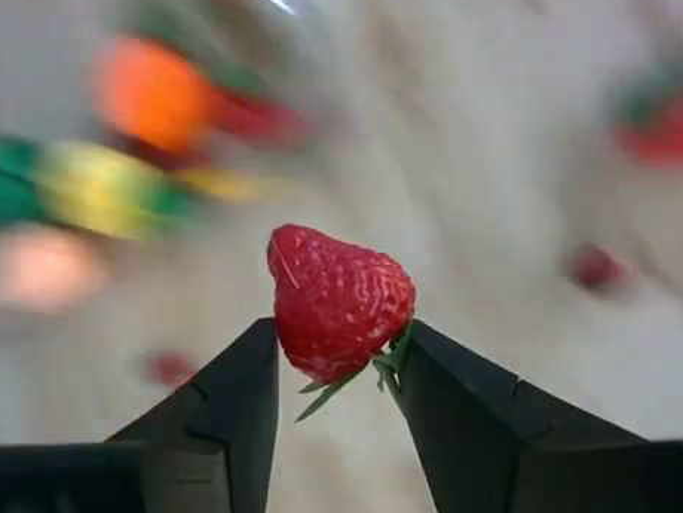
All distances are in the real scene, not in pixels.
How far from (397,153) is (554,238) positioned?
3.38 inches

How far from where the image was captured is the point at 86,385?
0.30 metres

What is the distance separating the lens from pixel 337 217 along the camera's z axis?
261 mm

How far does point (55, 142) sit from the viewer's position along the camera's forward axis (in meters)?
0.31

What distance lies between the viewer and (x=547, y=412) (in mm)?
67

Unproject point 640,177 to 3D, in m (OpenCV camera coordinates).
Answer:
(0.134, -0.035, 0.227)

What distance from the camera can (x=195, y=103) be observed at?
0.25 metres

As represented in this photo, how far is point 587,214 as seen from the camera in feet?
0.76

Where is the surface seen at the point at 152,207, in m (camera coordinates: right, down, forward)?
(-0.103, -0.027, 0.256)

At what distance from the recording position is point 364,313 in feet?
0.31

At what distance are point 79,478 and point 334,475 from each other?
0.833 feet

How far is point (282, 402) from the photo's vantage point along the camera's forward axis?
0.27 metres

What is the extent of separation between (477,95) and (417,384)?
18.9cm

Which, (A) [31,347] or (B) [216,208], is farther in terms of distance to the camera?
(A) [31,347]

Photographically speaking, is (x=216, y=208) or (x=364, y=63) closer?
(x=364, y=63)

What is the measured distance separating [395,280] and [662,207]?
7.18 inches

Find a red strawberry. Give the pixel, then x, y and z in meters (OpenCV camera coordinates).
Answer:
[336, 301], at (-0.001, 0.009, 0.097)

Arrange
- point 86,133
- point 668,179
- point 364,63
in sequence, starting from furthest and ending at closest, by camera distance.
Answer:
point 86,133 > point 364,63 > point 668,179
